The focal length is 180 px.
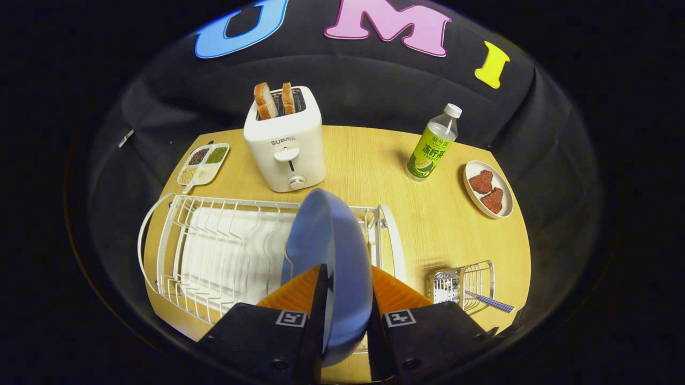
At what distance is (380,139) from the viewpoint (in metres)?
0.429

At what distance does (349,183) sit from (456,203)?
9.70 inches

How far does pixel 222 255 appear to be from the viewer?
23.6cm

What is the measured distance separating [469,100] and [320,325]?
2.338ft

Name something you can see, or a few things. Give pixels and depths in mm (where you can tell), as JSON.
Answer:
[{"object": "blue plate", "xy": [329, 240]}, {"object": "spoon", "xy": [489, 302]}, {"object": "dish rack", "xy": [214, 246], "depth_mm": 242}, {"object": "basket", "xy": [463, 286], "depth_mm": 166}]

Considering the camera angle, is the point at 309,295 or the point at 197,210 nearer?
the point at 309,295

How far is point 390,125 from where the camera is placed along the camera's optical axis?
50.8 centimetres

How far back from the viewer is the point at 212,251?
0.774 feet

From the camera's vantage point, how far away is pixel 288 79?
33.7cm

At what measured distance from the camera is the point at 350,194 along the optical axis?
33.6cm

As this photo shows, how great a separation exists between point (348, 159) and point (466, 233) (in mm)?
323

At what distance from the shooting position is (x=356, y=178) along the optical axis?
14.04 inches

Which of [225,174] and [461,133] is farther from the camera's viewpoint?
[461,133]

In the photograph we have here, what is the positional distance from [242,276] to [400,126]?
61.4 cm

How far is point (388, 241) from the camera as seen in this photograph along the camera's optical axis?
0.953 feet

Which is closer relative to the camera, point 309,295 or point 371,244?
point 309,295

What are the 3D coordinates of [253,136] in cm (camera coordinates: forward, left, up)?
(19.6, 12.5, 9.7)

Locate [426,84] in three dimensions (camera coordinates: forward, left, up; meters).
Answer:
(0.362, -0.228, 0.381)
